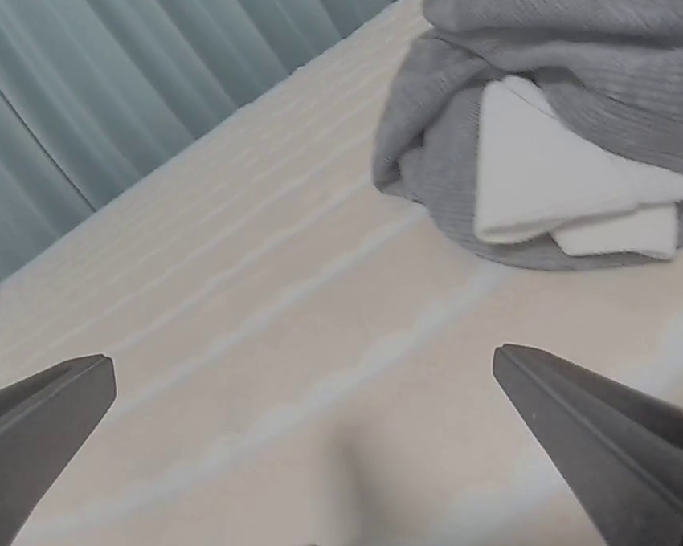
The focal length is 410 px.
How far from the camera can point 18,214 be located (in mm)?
1237

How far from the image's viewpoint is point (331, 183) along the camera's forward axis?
1.096ft

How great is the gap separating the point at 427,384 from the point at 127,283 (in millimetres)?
371

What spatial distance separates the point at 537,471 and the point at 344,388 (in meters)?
0.085

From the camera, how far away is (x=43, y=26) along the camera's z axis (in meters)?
0.911

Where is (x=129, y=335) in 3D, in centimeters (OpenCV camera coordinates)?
(-17.2, 5.9, 32.7)

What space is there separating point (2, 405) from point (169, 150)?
1329 millimetres

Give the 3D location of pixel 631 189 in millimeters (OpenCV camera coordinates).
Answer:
(102, -23, 130)

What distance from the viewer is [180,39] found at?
3.439 ft

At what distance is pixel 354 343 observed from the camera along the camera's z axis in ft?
0.647

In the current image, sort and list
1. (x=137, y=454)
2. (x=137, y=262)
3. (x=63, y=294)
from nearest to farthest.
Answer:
(x=137, y=454) < (x=137, y=262) < (x=63, y=294)

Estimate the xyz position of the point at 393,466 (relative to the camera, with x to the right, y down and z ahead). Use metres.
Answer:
(0.018, 0.067, 0.145)

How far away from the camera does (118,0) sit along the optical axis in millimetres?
934

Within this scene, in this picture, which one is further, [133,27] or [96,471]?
[133,27]

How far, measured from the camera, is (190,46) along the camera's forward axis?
1067mm

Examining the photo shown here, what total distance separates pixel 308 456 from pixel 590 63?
0.584 feet

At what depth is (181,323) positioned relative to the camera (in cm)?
29.7

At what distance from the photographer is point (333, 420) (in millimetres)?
172

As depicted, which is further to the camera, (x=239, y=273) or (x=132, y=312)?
(x=132, y=312)

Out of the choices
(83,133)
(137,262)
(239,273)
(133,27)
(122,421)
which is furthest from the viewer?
(83,133)

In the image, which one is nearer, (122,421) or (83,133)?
(122,421)

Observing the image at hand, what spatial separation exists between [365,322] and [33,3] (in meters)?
1.395
